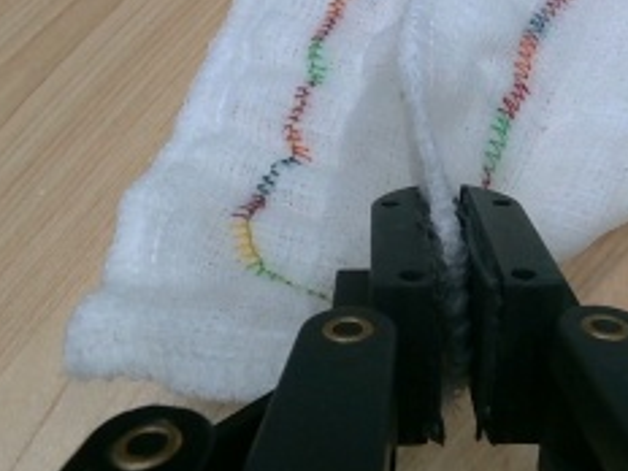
1. From this vantage point, how far off is the spot at pixel <420, 14>? Measure in millimetres. Just the number.
121
2. Tell me the distance between the camera and the spot at pixel <507, 101>. Measure in millimetres. Just the number.
116
3. Depth order question: does the spot at pixel <388, 231> come after the spot at pixel <50, 36> going away from the camera? Yes or no?
no
4. Camera-to-spot at pixel <104, 69> range? Measure in millimetres. Just the number.
169
5. Quick sanity check: the spot at pixel <193, 155> more than 200 mm out from the camera? Yes or no?
no
6. Guess how far the spot at pixel <623, 450> is from the lens. Measure in millimetres. Just the number.
53
7. What is the direct line distance between the spot at pixel <507, 101> and the spot at pixel <193, 155>? Measure in millimetres. Just the number.
67
8. Estimate the distance that separates the spot at pixel <50, 36> and the spot at pixel <388, 231>. Measure in millimetres. Just the number.
133
